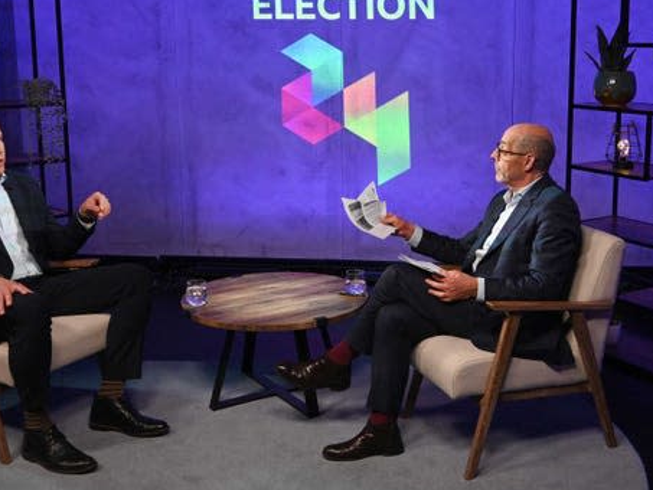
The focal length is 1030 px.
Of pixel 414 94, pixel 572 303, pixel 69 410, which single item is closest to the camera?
pixel 572 303

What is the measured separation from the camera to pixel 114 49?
6431 millimetres

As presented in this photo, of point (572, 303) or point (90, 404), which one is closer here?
point (572, 303)

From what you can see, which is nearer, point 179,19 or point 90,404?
point 90,404

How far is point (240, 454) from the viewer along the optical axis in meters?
3.85

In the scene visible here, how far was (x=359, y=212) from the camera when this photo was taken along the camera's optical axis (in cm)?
417

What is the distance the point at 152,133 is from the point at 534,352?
3.57 metres

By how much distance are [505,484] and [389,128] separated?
3.16m

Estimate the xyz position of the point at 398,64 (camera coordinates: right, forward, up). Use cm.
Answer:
(43, 624, 109)

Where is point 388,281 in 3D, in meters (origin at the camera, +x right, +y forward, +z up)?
(0.23, 3.93, -0.14)

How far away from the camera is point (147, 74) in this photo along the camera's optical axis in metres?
6.45

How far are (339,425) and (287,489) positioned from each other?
58 centimetres

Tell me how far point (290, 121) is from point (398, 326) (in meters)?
2.87

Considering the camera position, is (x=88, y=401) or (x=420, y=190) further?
(x=420, y=190)

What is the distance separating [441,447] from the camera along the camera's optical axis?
12.8 ft

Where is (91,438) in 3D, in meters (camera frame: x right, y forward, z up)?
(-0.91, 4.00, -0.75)

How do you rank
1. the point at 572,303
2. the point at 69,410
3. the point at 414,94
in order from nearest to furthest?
1. the point at 572,303
2. the point at 69,410
3. the point at 414,94

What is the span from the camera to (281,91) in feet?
20.9

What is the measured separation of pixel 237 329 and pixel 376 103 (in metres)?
2.81

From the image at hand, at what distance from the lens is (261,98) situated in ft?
21.0

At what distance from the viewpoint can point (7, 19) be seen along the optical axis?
250 inches

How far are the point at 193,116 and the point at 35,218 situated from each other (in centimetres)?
241

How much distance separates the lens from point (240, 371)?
4.76 m
